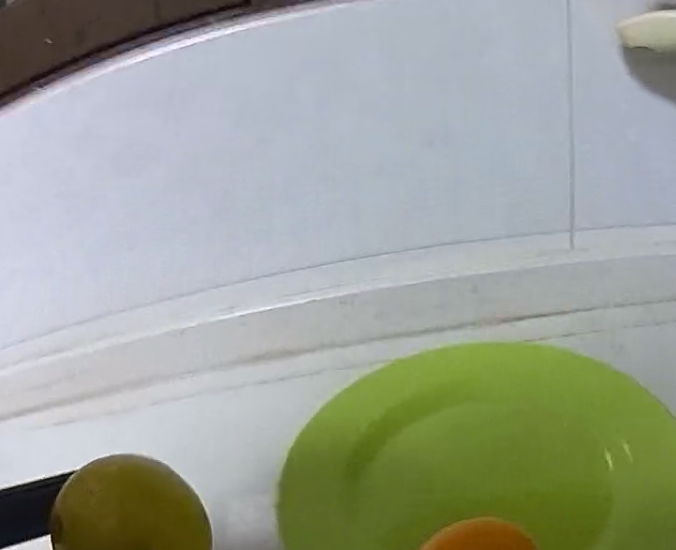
Estimate the distance between the camera and the spot at column 97, row 334. -> The spot at column 97, row 334 sits about 447 millimeters away.
How much farther off is the spot at column 403, row 285 than the spot at column 488, row 23? -> Roughly 68 millimeters.
Give the depth of the spot at column 624, row 92 relative to the camera. -> 357 millimeters or so.
Which has more distance from the camera: the spot at column 435, row 109 or the spot at column 35, row 501? -> I think the spot at column 435, row 109.
The spot at column 283, row 24 is how far from the camera? -> I'd say 353 millimeters.
Could you tell me how far apart the spot at column 435, row 109 and the spot at column 403, row 285 really are? -> Looks like 128 millimeters.
what is distance between the spot at column 97, row 334 and the spot at column 35, row 501 -> That's roughly 310 millimeters.
